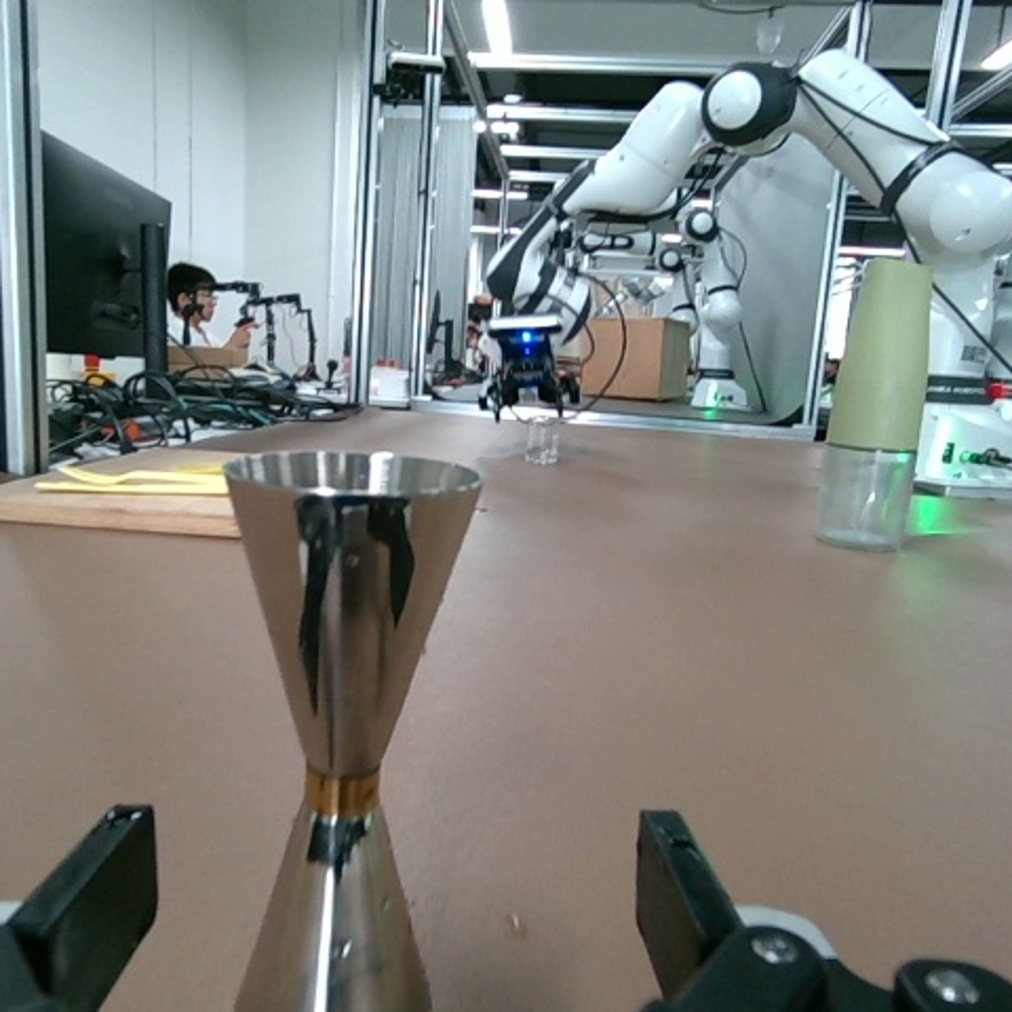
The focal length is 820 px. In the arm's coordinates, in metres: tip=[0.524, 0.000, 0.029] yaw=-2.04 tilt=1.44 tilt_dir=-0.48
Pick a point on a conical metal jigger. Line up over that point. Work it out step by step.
Conical metal jigger: pixel (353, 536)
Where the gripper would land: (400, 824)
Offset right in the image ≈ -0.007 m
Offset up in the image ≈ -0.027 m (measured in the arm's xy plane; from this camera angle, the point appears above the landing spot)
Image right, in the arm's axes = (cos(yaw), sin(yaw)) = (cos(-2.04), sin(-2.04)) = (-0.452, -0.892)
Image up, in the arm's axes = (-sin(yaw), cos(yaw)) = (0.892, -0.452)
Move = offset right × image right + offset up × image up = -0.007 × (-0.452, -0.892) + (-0.027) × (0.892, -0.452) = (-0.021, 0.018) m
Target = tip + move = (0.524, 0.000) + (-0.021, 0.018) = (0.503, 0.018) m
Length of the move = √((-0.021)² + 0.018²) = 0.028 m
Already lined up (within 0.02 m)? 0.028 ≥ 0.02, so no
